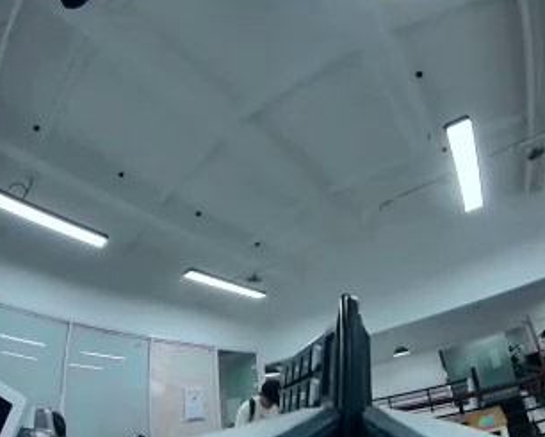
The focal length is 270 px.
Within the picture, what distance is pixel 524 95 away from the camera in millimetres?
1866

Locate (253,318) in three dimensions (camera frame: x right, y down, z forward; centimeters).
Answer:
(-40.4, 183.0, 485.7)

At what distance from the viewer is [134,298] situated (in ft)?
11.676

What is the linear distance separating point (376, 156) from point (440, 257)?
1777 millimetres

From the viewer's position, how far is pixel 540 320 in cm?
347.8

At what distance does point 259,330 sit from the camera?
4.785 meters

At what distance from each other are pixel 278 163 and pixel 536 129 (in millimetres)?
2905

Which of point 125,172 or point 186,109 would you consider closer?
point 186,109

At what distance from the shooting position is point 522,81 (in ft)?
5.822

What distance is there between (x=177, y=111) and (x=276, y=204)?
1.555 meters

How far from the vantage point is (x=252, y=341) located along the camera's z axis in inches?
179.40

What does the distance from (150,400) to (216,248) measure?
2170mm

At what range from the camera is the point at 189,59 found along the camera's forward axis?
2.180 m

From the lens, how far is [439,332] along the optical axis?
4771 millimetres

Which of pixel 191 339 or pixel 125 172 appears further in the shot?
pixel 191 339

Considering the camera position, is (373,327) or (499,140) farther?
(373,327)

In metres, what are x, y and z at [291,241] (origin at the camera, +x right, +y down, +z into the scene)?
(0.275, 0.345, 4.082)
